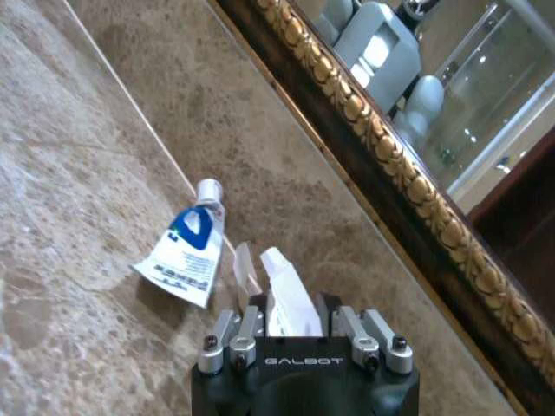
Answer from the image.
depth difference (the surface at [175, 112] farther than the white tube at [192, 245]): 2.7 inches
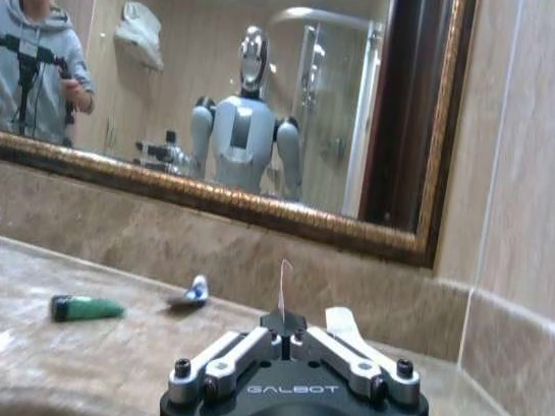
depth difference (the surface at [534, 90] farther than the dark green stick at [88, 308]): 5.3 inches
